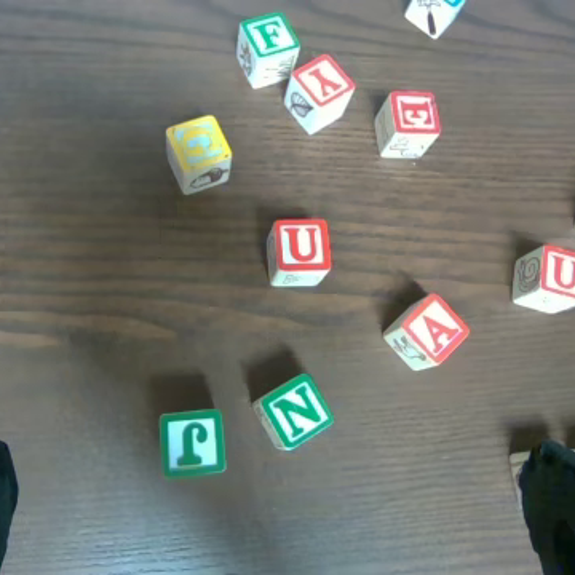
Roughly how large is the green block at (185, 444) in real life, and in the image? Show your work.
Physical span: about 3.0 cm
Edge pixels: (161, 446), (223, 441)
Apparent span = sqrt((223 - 161)^2 + (446 - 441)^2) = 62 px
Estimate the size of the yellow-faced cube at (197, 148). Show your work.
Physical span: about 3.8 cm
Edge pixels: (188, 122), (210, 186)
Apparent span = sqrt((210 - 188)^2 + (186 - 122)^2) = 68 px
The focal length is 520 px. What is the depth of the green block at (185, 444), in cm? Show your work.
Distance = focal length * physical span / apparent span = 520 * 3.0 / 62 = 25.2 cm
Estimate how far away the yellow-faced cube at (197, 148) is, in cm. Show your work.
Distance = focal length * physical span / apparent span = 520 * 3.8 / 68 = 29.1 cm
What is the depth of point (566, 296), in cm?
30.3
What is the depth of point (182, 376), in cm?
28.9
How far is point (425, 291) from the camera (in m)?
0.324
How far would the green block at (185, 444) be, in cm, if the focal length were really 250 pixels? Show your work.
Distance = focal length * physical span / apparent span = 250 * 3.0 / 62 = 12.1 cm
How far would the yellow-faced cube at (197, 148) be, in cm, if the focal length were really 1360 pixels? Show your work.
Distance = focal length * physical span / apparent span = 1360 * 3.8 / 68 = 76.0 cm
